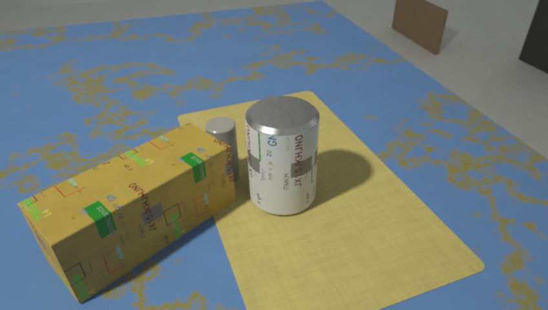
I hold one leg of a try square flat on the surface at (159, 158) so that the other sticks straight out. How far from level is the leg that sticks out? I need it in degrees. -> 90°.
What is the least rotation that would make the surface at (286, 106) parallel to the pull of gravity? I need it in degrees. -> 90°.
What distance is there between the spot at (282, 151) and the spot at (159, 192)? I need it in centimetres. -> 11.9 centimeters.
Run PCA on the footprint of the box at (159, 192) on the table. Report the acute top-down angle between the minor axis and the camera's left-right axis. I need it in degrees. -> 44°.
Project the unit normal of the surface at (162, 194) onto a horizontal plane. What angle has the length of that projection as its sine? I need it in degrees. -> 90°.
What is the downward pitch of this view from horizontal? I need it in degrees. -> 36°.
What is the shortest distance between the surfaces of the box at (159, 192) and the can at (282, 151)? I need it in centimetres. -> 1.7 centimeters.
